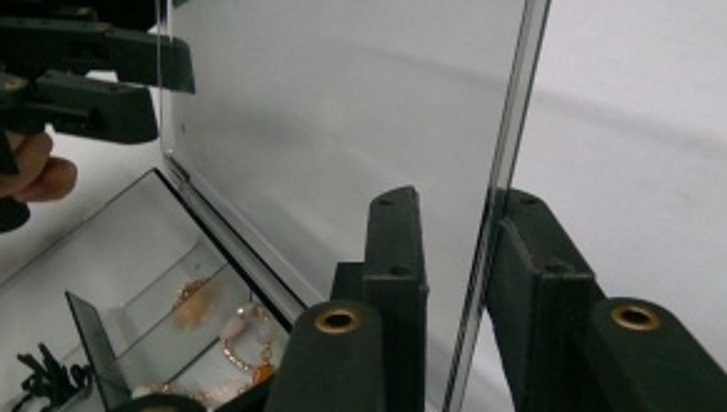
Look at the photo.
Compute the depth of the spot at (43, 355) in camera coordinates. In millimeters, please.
It's about 231 mm away.
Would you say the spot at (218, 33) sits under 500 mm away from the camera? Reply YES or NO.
YES
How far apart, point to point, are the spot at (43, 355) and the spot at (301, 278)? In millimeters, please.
132 mm or so.
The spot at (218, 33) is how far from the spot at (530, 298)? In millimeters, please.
Somewhere around 153 mm.
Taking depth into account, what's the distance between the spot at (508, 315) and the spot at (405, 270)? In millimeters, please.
I'd say 19 mm.
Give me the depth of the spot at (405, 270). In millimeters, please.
Estimated at 76 mm.
